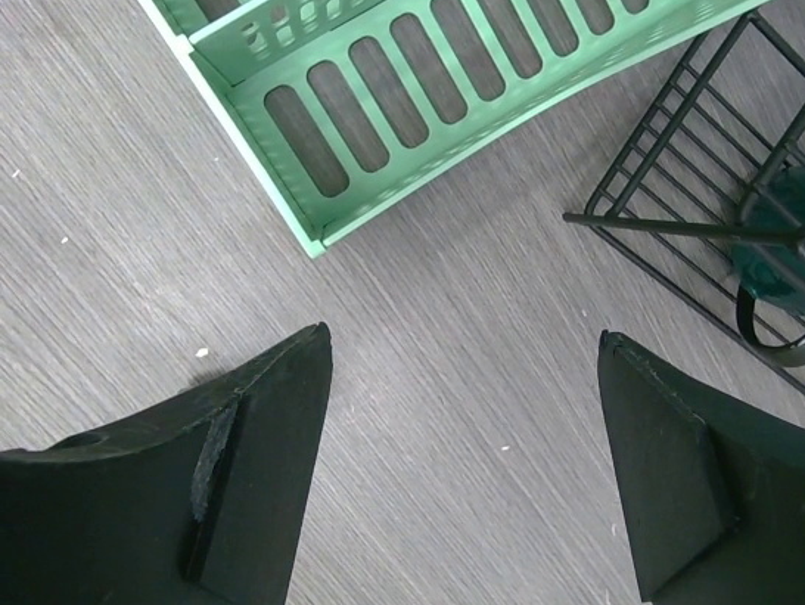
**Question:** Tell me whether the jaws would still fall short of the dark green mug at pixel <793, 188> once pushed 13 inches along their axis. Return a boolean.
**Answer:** False

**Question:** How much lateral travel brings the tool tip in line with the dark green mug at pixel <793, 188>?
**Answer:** Right by 169 millimetres.

